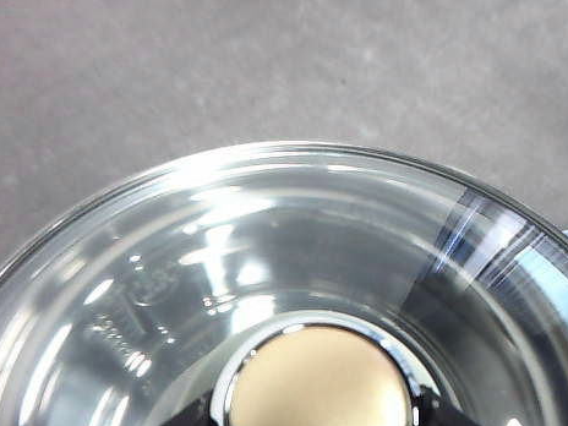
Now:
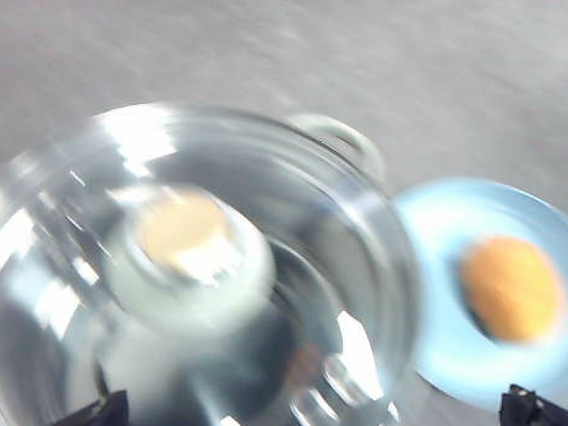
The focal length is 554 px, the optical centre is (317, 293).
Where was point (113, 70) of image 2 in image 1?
[175, 103]
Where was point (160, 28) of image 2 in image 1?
[226, 54]
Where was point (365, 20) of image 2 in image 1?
[453, 37]
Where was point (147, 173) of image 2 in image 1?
[234, 240]
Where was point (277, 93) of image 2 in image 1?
[358, 124]
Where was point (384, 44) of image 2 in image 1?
[477, 64]
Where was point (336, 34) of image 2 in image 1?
[421, 55]
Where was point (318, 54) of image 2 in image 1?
[403, 78]
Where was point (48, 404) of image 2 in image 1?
out of view
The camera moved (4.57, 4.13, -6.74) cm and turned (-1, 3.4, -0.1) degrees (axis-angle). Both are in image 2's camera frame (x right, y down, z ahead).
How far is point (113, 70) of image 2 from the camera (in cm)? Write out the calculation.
Match in image 1: (175, 103)
Lens distortion: small
With the camera's turn undone = (175, 103) rotated by (1, -3.4, 0.1) degrees = (139, 88)
Parallax in x = 139 − 113 = 26 px
Pixels from centre = 139 − 317 = -178 px
Depth = (focal length × move right − pixels from centre × move ahead) / parallax = (554 × 4.57 − (-178) × (-6.74)) / 26 = (2531.78 − 1199.72) / 26 = 1332.06 / 26 = 51.2 cm
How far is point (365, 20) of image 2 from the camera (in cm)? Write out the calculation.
Match in image 1: (453, 37)
Lens distortion: small
With the camera's turn undone = (453, 37) rotated by (1, -3.4, 0.1) degrees = (420, 29)
Parallax in x = 420 − 365 = 55 px
Pixels from centre = 420 − 317 = 103 px
Depth = (focal length × move right − pixels from centre × move ahead) / parallax = (554 × 4.57 − 103 × (-6.74)) / 55 = (2531.78 − (-694.22)) / 55 = 3226 / 55 = 58.7 cm
